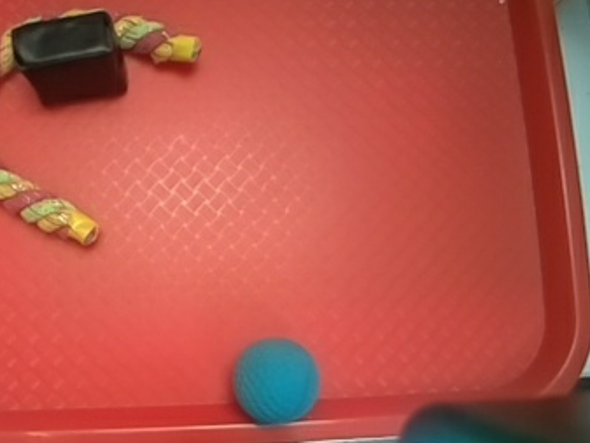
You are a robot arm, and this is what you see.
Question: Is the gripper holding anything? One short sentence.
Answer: No, it doesn't appear to be holding anything in view.

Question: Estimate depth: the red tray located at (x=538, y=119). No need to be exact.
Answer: 33 centimetres

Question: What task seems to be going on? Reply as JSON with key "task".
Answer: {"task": "handling or picking up small objects"}

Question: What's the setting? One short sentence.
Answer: A red tray with a woven-looking texture and a raised rim.

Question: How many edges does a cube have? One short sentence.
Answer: A cube has 12 edges.

